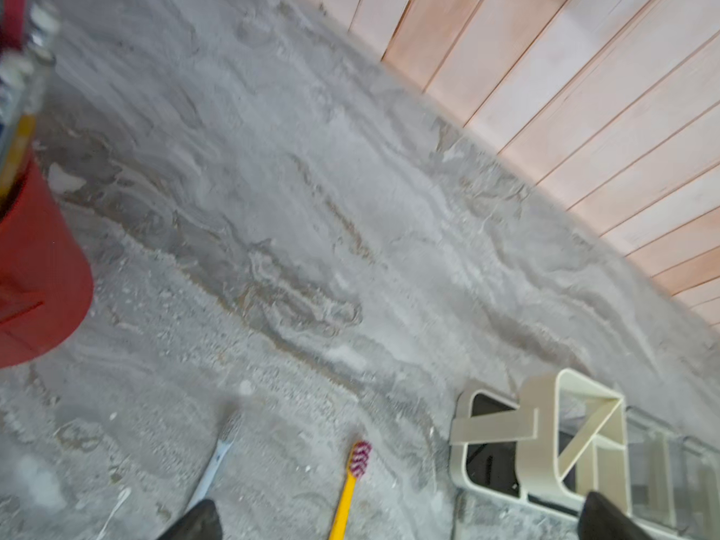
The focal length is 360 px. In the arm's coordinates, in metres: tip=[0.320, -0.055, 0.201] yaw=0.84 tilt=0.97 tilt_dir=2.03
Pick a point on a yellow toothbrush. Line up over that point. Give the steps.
Yellow toothbrush: at (333, 539)
Where the gripper would land: (267, 485)
Error right in the picture ≈ 0.048 m
Error up in the picture ≈ -0.032 m
Picture right, in the arm's axes = (cos(yaw), sin(yaw)) = (cos(0.84), sin(0.84)) = (0.667, 0.745)
Picture up, in the arm's axes = (-sin(yaw), cos(yaw)) = (-0.745, 0.667)
Move = error right · picture right + error up · picture up = 0.048 · (0.667, 0.745) + (-0.032) · (-0.745, 0.667) = (0.056, 0.014) m
Target = tip + move = (0.320, -0.055) + (0.056, 0.014) = (0.376, -0.041) m
Length of the move = √(0.056² + 0.014²) = 0.058 m
Lined up to begin with (within 0.02 m)? 0.058 ≥ 0.02, so no
